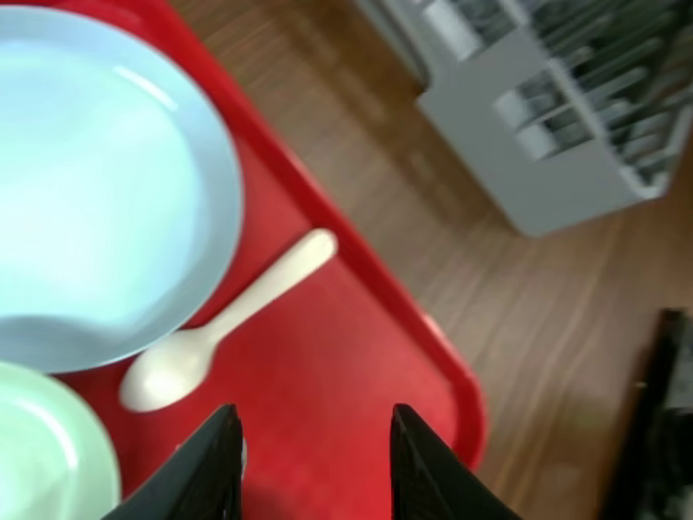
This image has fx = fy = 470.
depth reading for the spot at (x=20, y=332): 21.6 cm.
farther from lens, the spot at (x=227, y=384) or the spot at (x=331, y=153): The spot at (x=331, y=153).
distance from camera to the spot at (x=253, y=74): 31.5 cm.
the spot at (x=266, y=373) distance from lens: 28.0 cm.
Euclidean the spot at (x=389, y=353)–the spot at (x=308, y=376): 6.4 cm.
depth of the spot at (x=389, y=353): 32.9 cm.
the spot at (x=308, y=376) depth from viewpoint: 29.4 cm.
